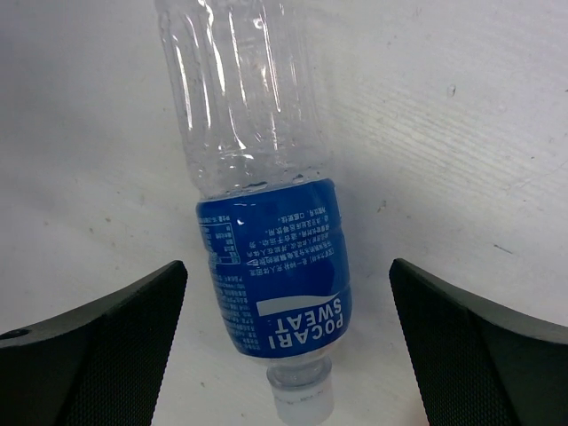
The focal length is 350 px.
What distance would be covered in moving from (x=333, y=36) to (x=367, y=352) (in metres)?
0.172

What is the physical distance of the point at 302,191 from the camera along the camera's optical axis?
0.140 m

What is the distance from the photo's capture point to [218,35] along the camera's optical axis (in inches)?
7.49

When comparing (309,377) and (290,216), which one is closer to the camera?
(290,216)

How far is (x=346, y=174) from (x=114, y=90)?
0.489 feet

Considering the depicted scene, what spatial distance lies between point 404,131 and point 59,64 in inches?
8.36

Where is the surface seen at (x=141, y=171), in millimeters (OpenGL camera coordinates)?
(-92, 29, -213)

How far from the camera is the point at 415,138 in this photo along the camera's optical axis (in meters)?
0.175

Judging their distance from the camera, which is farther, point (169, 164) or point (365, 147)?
point (169, 164)

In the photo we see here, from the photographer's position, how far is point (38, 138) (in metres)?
0.228

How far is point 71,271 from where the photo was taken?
23.8 cm

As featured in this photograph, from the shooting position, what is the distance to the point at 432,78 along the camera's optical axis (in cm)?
16.9

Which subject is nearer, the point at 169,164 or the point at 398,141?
the point at 398,141

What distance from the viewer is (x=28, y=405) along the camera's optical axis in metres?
0.062

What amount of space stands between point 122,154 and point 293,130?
10.9cm

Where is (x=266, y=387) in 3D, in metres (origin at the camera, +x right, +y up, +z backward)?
(-0.015, -0.105, -0.216)

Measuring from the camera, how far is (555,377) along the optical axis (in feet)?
0.187
